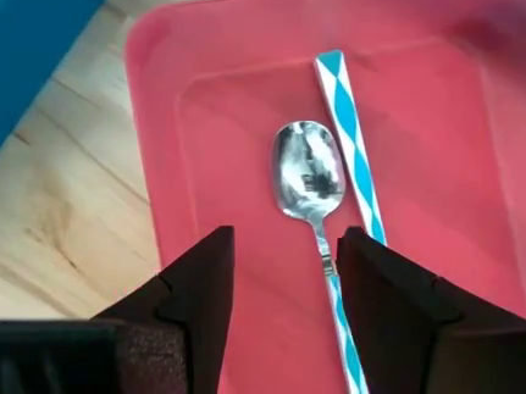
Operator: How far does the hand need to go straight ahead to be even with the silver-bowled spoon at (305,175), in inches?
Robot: Approximately 3.3 inches
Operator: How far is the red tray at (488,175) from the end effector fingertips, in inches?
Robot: Approximately 6.1 inches
